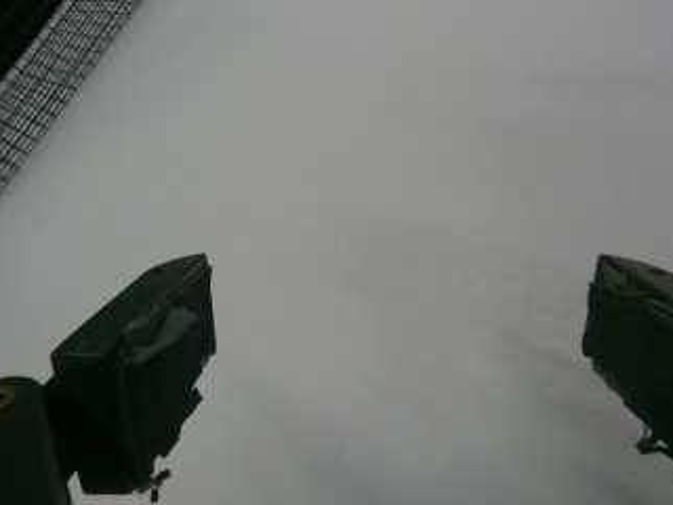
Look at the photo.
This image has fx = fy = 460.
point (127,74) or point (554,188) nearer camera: Point (554,188)
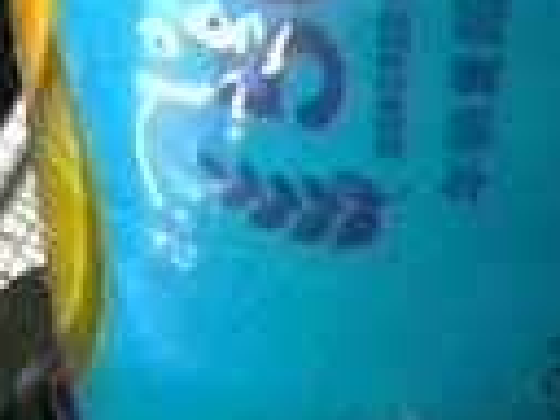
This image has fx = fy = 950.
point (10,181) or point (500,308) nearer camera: Point (500,308)
